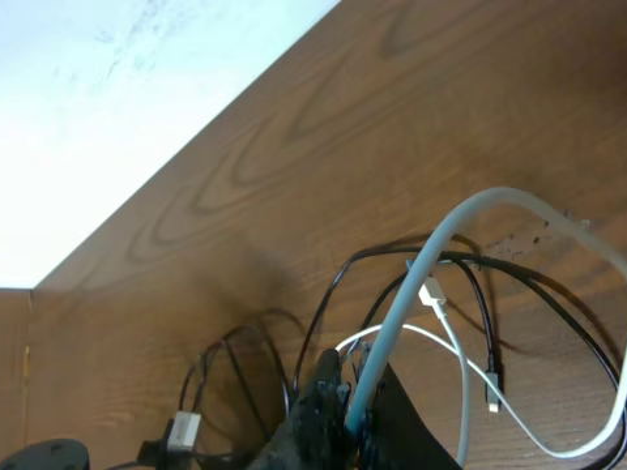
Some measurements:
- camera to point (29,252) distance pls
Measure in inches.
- around 34.2 in
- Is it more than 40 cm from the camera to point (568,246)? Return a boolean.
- false
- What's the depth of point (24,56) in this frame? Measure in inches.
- around 17.5 in
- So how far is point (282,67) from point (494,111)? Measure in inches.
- around 10.6 in
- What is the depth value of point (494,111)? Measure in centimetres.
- around 30.7 cm
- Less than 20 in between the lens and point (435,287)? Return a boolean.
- true
